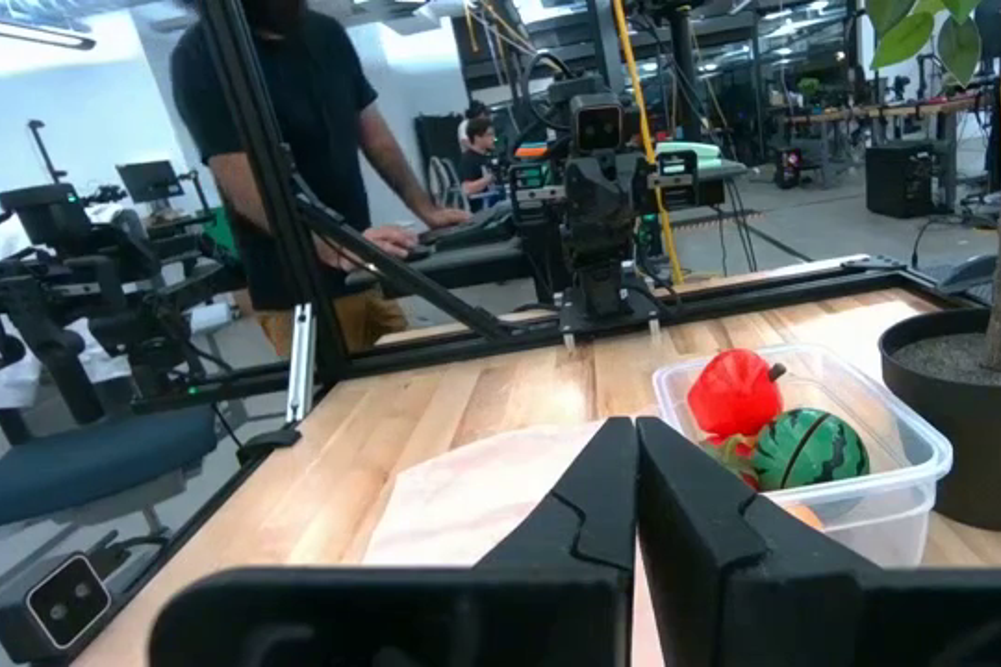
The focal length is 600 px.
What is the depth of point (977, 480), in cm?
33.1
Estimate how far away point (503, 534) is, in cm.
41.4
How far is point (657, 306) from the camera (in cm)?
77.4
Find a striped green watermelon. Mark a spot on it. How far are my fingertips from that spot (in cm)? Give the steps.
Where the fingertips would meet: pixel (641, 440), depth ≈ 10.9 cm
Striped green watermelon: pixel (807, 453), depth ≈ 32.0 cm
Forward = object depth − fingertip depth = 32.0 − 10.9 = 21.1 cm
Right of the fingertips ≈ 10.9 cm
Down from the fingertips ≈ 4.3 cm
Straight-line distance = √(forward² + right² + down²) = √(21.1² + 10.9² + 4.3²) = 24.1 cm
